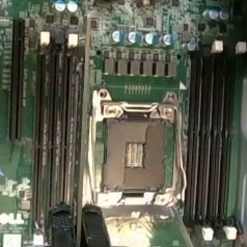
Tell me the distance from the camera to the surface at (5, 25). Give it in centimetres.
29.2 centimetres.
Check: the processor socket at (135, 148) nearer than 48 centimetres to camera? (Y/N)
Y.
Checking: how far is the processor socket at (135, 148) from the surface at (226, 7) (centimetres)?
13.8 centimetres.
